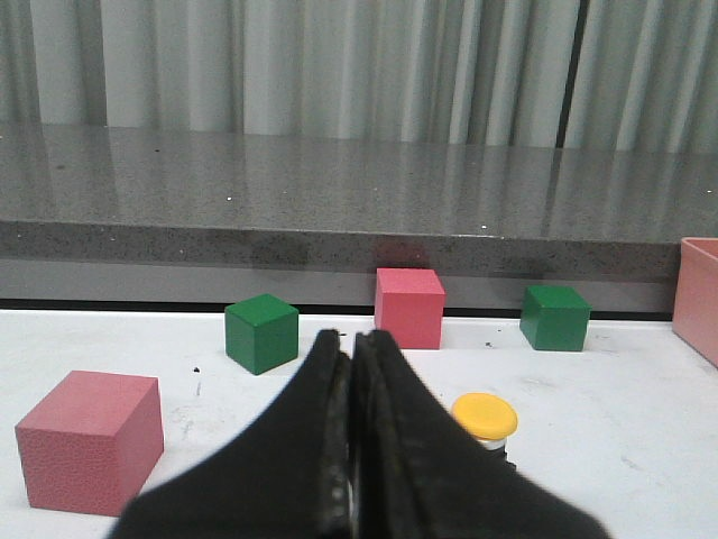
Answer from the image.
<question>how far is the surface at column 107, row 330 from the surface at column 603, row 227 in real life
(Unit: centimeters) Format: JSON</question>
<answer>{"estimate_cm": 53.7}</answer>
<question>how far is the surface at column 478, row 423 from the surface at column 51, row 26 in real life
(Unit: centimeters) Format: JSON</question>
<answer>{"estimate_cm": 108.5}</answer>
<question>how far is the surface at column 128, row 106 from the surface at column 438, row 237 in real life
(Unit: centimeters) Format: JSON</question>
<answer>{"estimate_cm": 78.8}</answer>
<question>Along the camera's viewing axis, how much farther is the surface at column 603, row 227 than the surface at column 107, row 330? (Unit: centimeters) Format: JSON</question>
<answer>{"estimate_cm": 8.7}</answer>
